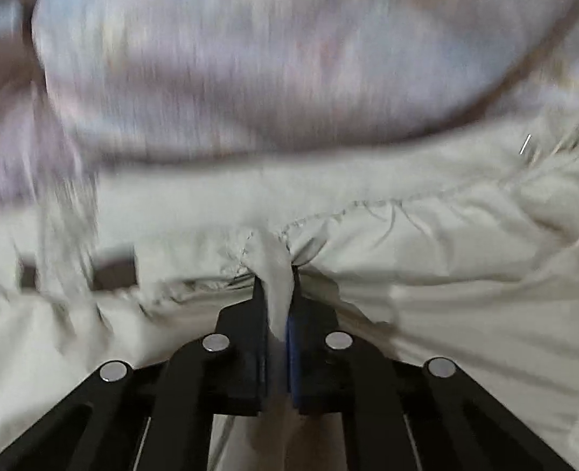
A straight line from the quilt at <277, 32> to the surface at <506, 153> would be 118 millimetres long.
For the surface at <455, 208> versus the surface at <495, 332>, the deeper object is the surface at <455, 208>.
The real-world distance between the surface at <176, 307> and the surface at <495, 332> is approximately 122 millimetres.
